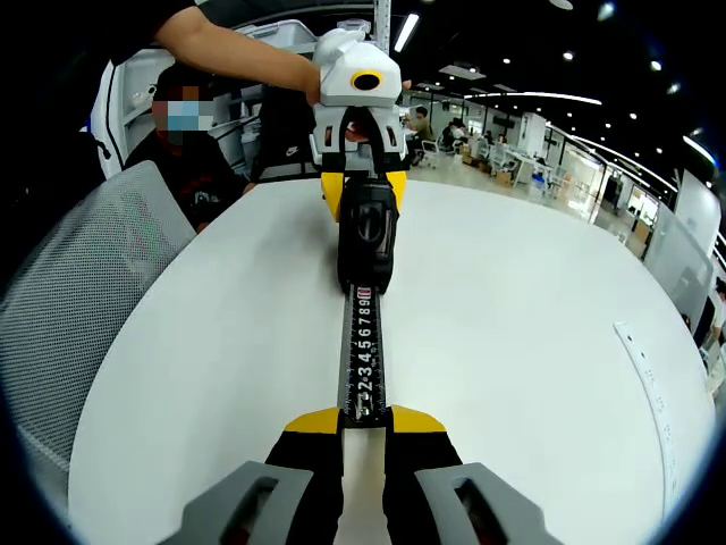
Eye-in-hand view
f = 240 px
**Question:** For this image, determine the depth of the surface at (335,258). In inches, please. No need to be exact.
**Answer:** 10 in.

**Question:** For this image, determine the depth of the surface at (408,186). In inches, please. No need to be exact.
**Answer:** 19 in.

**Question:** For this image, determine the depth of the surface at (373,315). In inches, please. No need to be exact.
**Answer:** 7 in.

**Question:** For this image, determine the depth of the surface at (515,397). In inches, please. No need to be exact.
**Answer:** 5 in.

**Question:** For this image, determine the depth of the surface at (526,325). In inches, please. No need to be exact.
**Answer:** 7 in.

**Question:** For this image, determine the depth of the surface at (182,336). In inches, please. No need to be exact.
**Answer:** 6 in.

